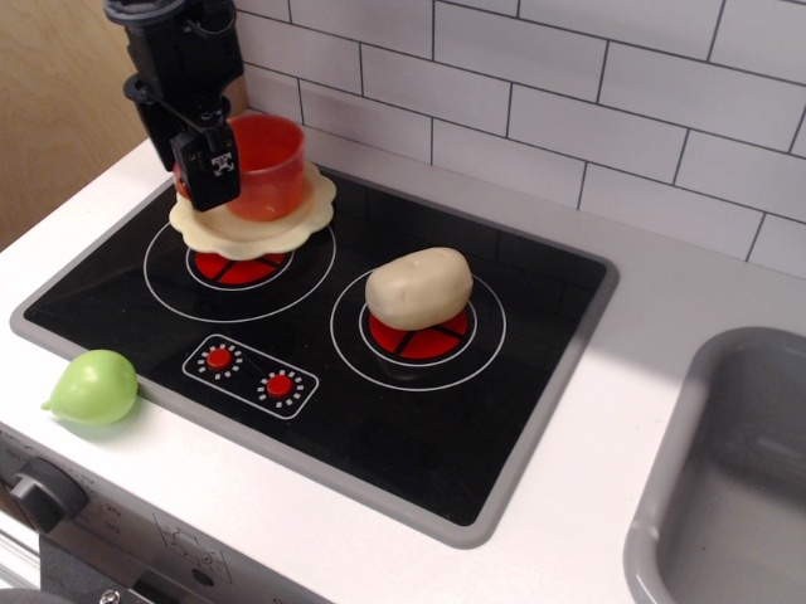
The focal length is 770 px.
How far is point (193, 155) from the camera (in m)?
0.383
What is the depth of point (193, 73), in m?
0.381
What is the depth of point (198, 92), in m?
0.384
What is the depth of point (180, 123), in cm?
39.7
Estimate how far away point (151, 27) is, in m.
0.349
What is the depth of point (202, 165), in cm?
39.0
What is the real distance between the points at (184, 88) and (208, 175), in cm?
4.7
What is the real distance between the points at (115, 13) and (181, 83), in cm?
4.5
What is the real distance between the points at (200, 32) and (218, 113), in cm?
4.0
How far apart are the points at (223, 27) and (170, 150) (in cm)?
9.7
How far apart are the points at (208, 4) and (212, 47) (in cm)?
2.2
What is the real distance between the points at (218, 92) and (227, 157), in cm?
3.4
